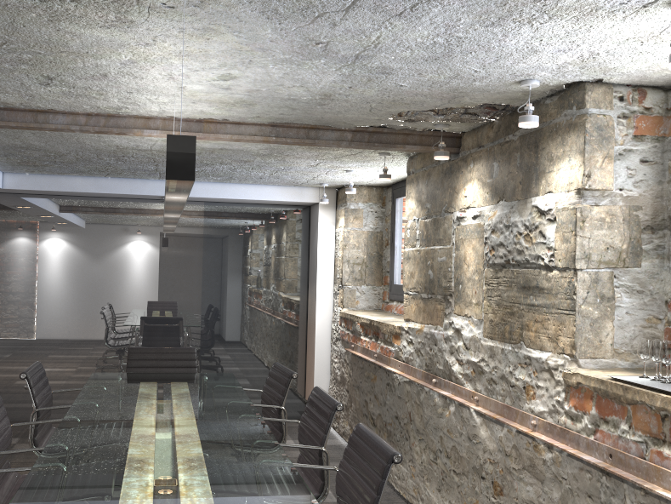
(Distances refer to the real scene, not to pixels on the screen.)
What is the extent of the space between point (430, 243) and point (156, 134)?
5.53ft

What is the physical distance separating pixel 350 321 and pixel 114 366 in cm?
227

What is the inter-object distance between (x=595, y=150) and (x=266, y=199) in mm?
4095

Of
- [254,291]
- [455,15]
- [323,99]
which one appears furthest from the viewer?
[254,291]

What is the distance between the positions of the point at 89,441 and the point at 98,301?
3.94m

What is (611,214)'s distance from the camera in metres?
2.90

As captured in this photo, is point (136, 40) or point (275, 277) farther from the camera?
point (275, 277)

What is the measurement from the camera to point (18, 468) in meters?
2.66

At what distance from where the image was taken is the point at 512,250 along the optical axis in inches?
132

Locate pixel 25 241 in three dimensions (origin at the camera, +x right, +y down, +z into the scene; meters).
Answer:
(-2.75, -0.09, 6.56)

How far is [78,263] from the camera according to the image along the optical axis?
6663mm

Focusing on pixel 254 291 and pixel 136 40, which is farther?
pixel 254 291

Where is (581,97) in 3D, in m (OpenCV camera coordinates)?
(0.92, -0.58, 2.89)

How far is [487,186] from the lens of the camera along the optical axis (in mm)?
3669

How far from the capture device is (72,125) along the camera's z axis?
3.60 m

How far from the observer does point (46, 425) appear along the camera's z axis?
419 centimetres

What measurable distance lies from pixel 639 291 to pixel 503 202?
0.78m

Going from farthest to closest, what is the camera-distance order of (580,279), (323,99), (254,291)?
1. (254,291)
2. (323,99)
3. (580,279)

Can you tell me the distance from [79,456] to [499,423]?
1.84 m

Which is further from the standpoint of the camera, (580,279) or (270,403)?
(270,403)

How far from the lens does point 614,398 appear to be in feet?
8.50

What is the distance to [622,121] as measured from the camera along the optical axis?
2.92m

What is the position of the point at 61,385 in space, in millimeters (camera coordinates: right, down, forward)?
(-2446, 1189, 6610)
